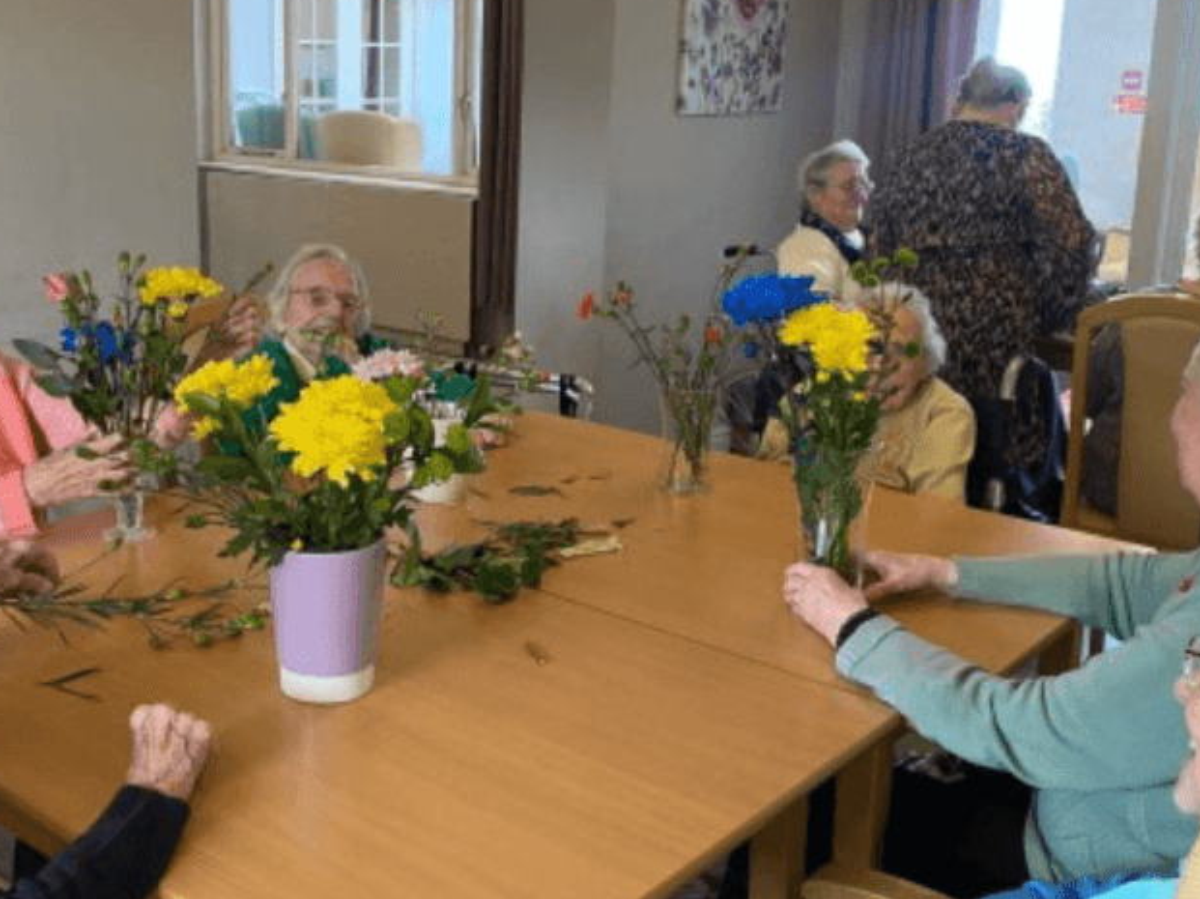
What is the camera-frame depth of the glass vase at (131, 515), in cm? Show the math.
Opposite edges: (129, 487), (129, 543)
Actual span parallel to the image plane ≈ 8.1 cm
Span in the image = 543 − 487 = 56 px
Focal length ≈ 1470 px
Distance from the camera = focal length × actual span / span in the image = 1470 × 8.1 / 56 = 212.6 cm
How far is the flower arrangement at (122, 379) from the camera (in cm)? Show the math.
Opposite edges: (205, 274), (116, 540)
Actual span parallel to the image plane ≈ 37.8 cm
Span in the image = √((205 − 116)² + (540 − 274)²) = 280 px
Distance from the camera = focal length × actual span / span in the image = 1470 × 37.8 / 280 = 198.4 cm
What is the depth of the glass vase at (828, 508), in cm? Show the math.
Opposite edges: (840, 449), (840, 575)
Actual span parallel to the image plane ≈ 16.1 cm
Span in the image = 575 − 449 = 126 px
Distance from the camera = focal length × actual span / span in the image = 1470 × 16.1 / 126 = 187.8 cm
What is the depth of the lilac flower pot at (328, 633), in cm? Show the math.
Opposite edges: (328, 552), (328, 704)
Actual span parallel to the image plane ≈ 16.0 cm
Span in the image = 704 − 552 = 152 px
Distance from the camera = focal length × actual span / span in the image = 1470 × 16.0 / 152 = 154.7 cm
